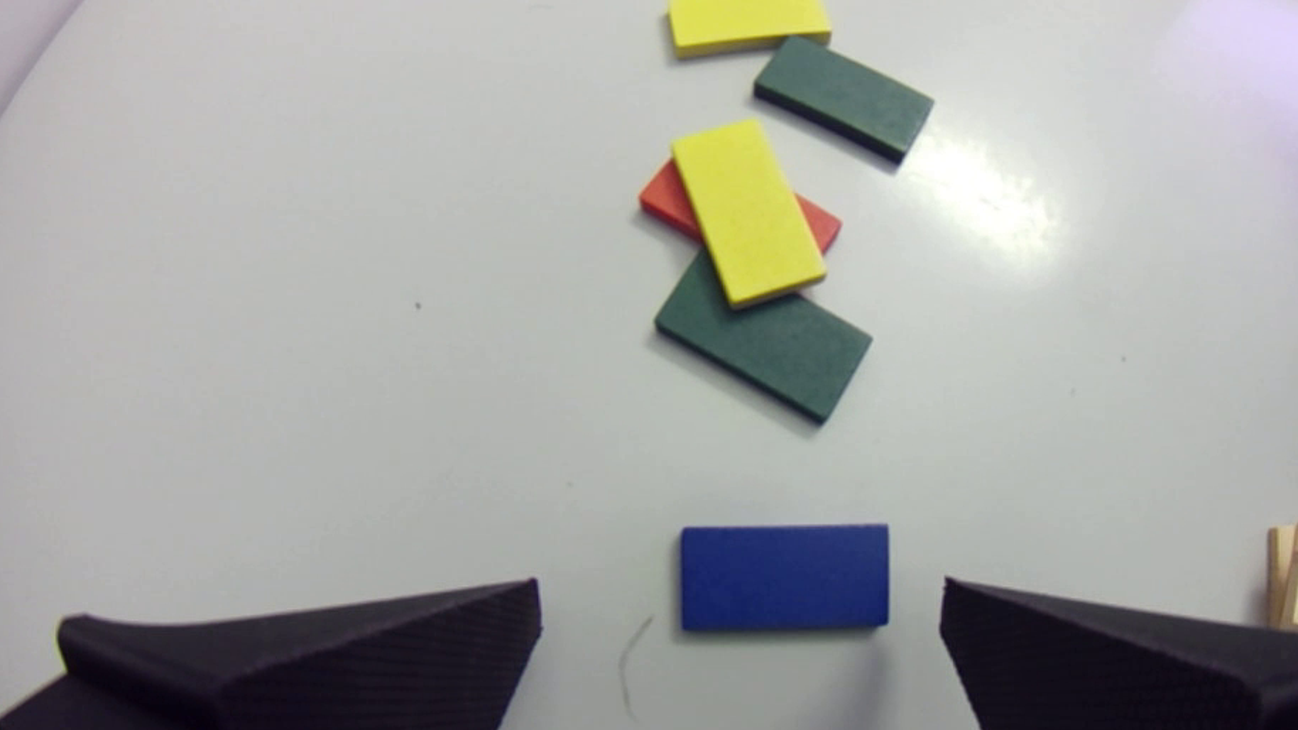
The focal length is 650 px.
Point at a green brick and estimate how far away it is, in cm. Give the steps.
Position in the image: (780, 340)
Edges: (677, 282), (848, 381)
Apparent size = sqrt((848 - 677)^2 + (381 - 282)^2) = 198 px
Actual size: about 4.1 cm
Depth = focal length * actual size / apparent size = 650 * 4.1 / 198 = 13.5 cm
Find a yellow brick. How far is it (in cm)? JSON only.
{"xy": [747, 212], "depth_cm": 13.0}
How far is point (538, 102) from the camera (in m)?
0.147
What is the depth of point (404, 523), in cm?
13.1
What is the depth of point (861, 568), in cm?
12.6
